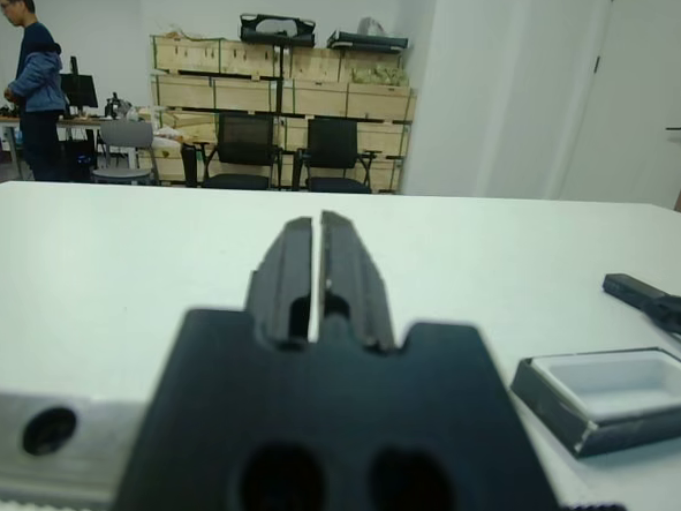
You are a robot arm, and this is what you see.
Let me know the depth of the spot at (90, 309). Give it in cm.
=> 27.6 centimetres
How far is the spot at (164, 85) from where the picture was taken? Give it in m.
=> 3.139 metres
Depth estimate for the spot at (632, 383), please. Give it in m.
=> 0.234 metres
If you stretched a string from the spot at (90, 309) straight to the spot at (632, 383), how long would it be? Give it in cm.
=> 41.0 centimetres
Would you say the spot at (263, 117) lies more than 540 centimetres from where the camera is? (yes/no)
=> no
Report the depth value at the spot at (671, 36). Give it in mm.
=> 2284 millimetres
